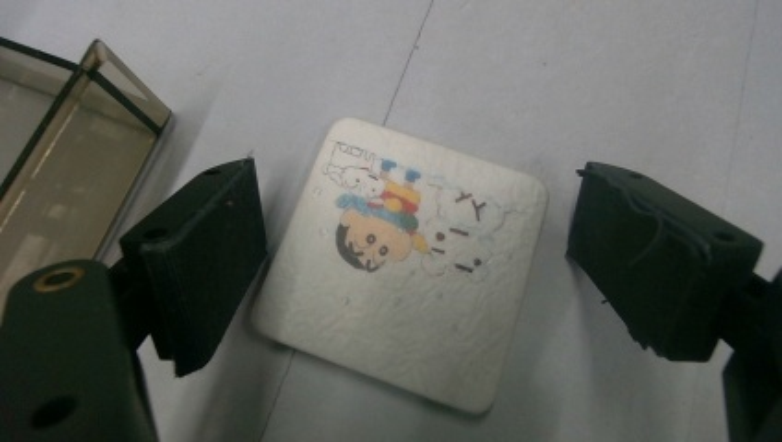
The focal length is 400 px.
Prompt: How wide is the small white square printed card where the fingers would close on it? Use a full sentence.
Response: To grasp the small white square printed card, the gripper must open about 5.7 centimeters.

